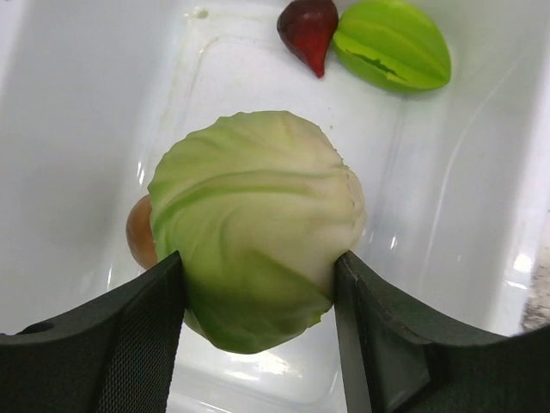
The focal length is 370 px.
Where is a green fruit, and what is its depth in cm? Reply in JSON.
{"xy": [393, 43], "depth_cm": 28.1}
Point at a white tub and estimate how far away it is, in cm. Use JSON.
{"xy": [40, 155], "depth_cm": 25.2}
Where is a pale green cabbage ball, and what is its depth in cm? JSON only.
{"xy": [254, 224], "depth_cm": 12.0}
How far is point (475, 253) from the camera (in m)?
0.20
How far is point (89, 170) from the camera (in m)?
0.30
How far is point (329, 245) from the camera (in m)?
0.13
